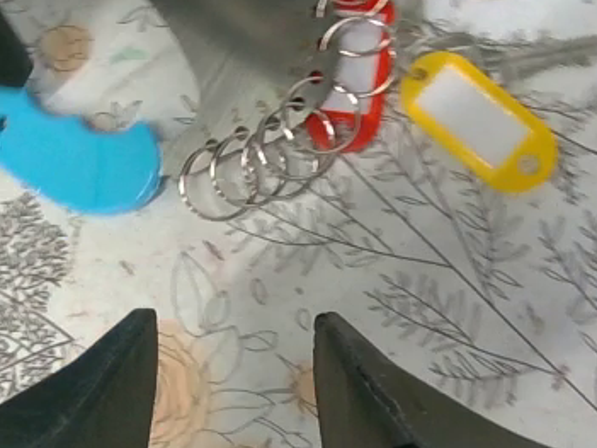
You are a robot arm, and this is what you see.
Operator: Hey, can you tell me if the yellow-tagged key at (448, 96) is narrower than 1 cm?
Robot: No
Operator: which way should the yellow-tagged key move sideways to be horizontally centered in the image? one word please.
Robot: Left
